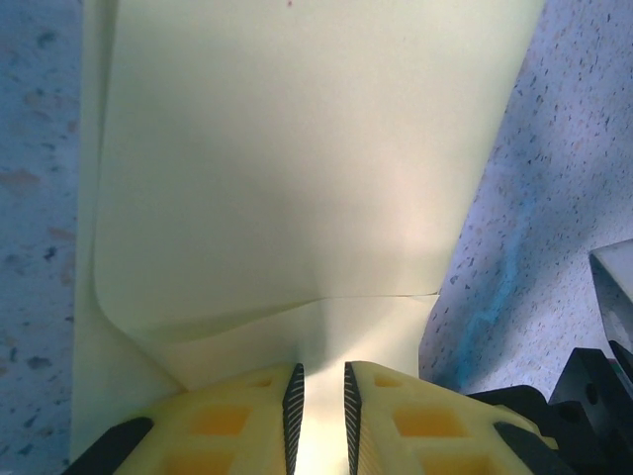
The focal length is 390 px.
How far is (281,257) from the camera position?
78mm

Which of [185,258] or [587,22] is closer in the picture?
[185,258]

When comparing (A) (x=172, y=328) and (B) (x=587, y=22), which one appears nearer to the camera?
(A) (x=172, y=328)

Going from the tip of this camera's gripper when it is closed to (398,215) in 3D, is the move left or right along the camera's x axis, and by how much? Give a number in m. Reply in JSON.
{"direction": "right", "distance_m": 0.019}

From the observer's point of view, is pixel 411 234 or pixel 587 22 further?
pixel 587 22

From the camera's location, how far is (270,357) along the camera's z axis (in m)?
0.086

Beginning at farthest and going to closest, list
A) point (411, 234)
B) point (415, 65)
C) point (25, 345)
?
point (411, 234), point (415, 65), point (25, 345)

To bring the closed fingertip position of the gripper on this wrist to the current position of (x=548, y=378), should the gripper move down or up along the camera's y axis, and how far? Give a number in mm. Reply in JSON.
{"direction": "down", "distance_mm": 64}

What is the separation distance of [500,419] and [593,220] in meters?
0.189

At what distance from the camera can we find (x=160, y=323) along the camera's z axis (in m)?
0.066

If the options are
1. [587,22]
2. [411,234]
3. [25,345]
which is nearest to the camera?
[25,345]

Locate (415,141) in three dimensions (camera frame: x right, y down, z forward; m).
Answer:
(0.024, -0.023, 0.092)

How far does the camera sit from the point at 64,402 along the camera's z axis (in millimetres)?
61

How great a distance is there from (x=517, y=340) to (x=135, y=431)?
18.7 cm

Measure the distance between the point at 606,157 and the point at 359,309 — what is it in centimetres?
16.3

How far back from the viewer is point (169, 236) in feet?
0.205

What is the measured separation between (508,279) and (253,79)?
0.453 feet

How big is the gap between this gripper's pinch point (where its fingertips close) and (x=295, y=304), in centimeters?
2.2

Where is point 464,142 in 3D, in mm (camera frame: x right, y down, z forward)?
(40, -26, 104)

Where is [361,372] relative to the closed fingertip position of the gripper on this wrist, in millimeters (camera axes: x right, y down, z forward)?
(8, -6, -12)

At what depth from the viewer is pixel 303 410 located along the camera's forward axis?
0.326 feet

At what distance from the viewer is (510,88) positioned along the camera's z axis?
10.9 centimetres

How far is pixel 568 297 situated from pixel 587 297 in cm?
4.7

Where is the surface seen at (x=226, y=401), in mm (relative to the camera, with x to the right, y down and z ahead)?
(-16, 30, 70)

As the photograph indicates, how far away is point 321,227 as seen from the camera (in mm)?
82

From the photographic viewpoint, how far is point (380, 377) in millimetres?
79

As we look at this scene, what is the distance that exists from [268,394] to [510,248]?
11.7cm
